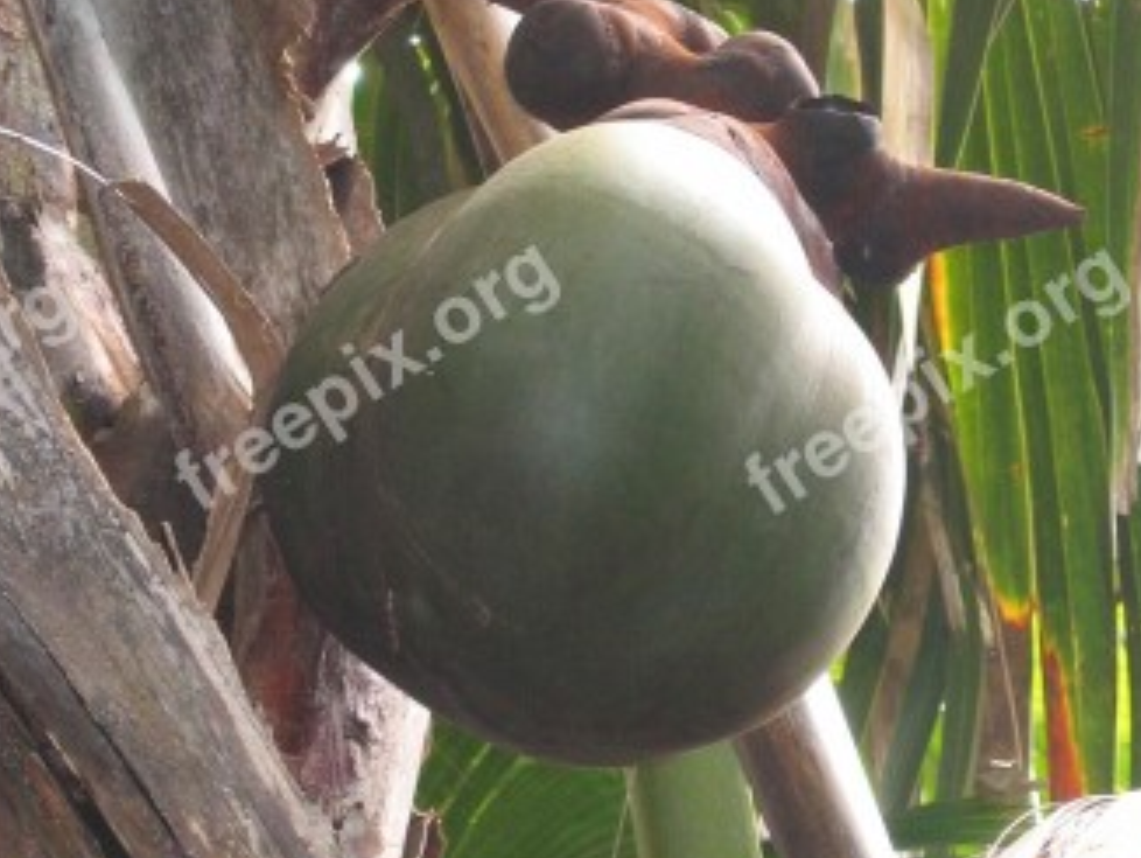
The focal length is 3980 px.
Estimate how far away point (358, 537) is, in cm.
175.9
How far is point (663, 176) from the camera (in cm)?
172.4
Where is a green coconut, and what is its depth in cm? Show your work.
Position in the image: (593, 450)
Edge pixels: (299, 337), (880, 569)
Size in pixels = √((880 − 299)² + (569 − 337)²) = 626 px
Physical size ≈ 27.1 cm
Distance = focal length × physical size ÷ size in pixels = 3980 × 27.1 ÷ 626 = 172.3 cm
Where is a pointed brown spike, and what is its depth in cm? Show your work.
Position in the image: (939, 218)
Edge pixels: (834, 236), (1083, 208)
Size in pixels = √((1083 − 834)² + (236 − 208)²) = 251 px
Physical size ≈ 11.8 cm
Distance = focal length × physical size ÷ size in pixels = 3980 × 11.8 ÷ 251 = 187.1 cm
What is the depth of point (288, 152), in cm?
194.6
